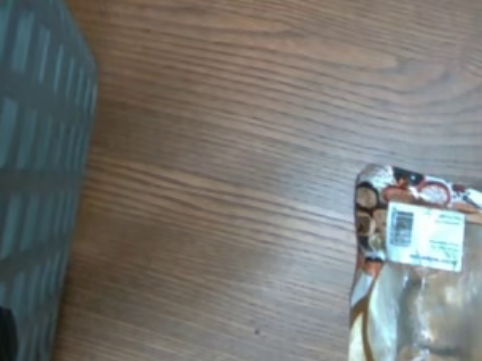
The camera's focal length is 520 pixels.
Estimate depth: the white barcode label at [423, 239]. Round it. The distance from the camera to the white barcode label at [423, 239] is 34cm.
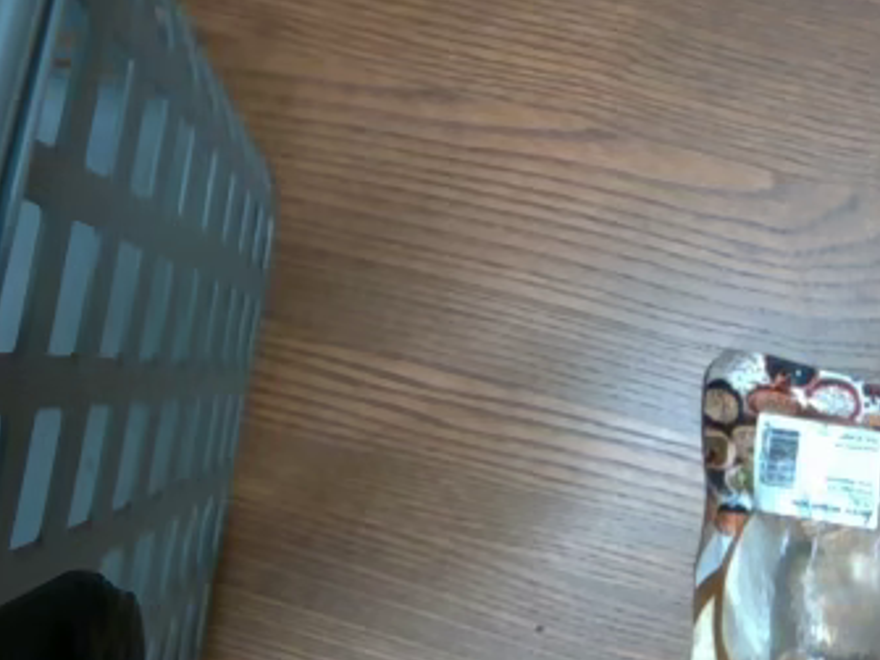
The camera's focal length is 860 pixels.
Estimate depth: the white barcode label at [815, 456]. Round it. The distance from the camera to the white barcode label at [815, 456] is 34cm.
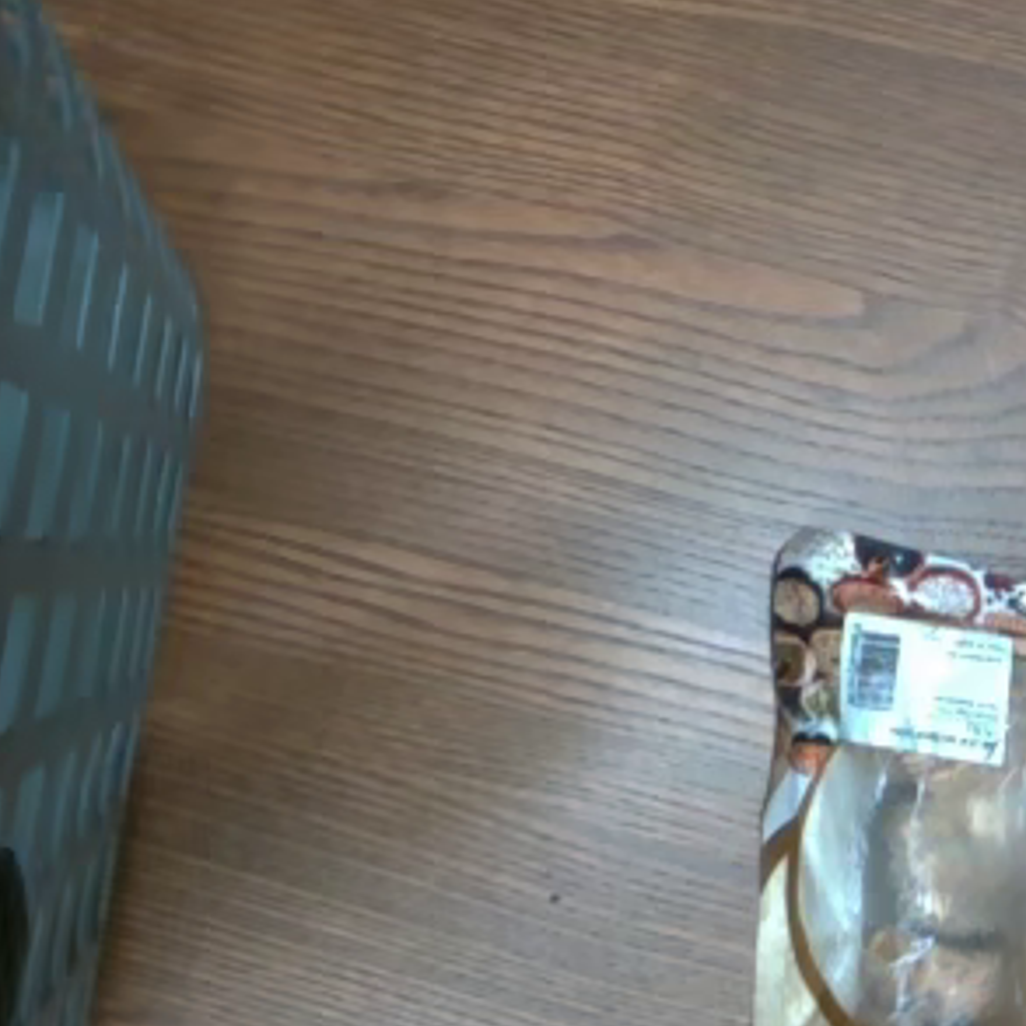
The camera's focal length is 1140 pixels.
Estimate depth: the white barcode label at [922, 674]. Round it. The distance from the camera to the white barcode label at [922, 674] is 34cm.
